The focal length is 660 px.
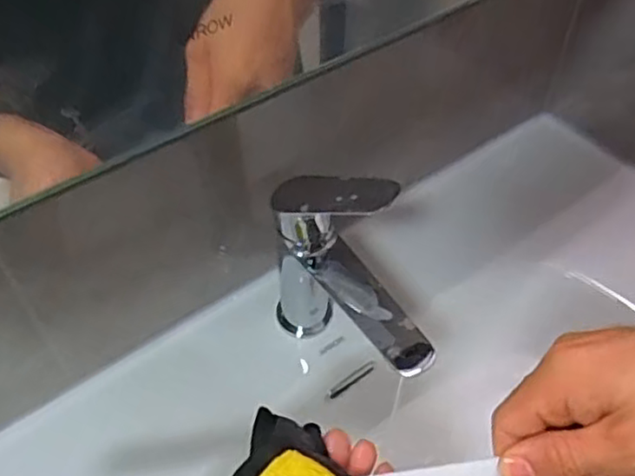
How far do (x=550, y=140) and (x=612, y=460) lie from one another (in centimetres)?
53.2

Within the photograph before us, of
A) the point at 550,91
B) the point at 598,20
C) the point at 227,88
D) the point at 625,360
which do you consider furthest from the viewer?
the point at 550,91

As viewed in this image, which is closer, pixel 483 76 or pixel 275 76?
pixel 275 76

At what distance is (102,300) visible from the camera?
527mm

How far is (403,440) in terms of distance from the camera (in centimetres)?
66.2

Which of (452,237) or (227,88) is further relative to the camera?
(452,237)

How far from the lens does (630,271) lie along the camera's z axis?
650mm

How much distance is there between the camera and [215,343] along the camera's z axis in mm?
577

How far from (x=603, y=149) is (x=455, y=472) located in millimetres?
535

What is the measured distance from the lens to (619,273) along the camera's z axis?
0.652 m

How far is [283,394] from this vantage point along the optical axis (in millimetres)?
587

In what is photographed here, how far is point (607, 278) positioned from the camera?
653mm

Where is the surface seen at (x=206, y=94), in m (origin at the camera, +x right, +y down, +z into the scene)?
(-0.076, -0.099, 0.455)

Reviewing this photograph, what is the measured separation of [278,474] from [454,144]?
1.764ft

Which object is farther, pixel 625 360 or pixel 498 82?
pixel 498 82

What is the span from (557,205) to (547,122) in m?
0.105

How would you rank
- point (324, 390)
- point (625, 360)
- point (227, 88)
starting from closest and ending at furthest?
point (625, 360)
point (227, 88)
point (324, 390)

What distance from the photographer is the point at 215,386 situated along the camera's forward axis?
573 millimetres

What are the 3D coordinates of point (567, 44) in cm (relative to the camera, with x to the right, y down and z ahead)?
(26.3, -20.3, 69.1)

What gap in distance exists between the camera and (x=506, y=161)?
736mm

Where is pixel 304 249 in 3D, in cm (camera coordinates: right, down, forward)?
(-1.0, 0.9, 49.6)

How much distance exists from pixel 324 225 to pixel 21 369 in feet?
0.861

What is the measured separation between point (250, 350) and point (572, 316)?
0.322 metres
